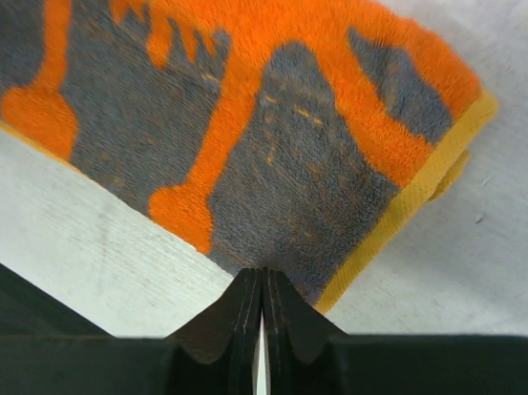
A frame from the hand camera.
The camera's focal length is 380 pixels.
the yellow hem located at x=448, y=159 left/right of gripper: Right.
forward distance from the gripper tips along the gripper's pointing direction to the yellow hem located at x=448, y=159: 0.3 in.
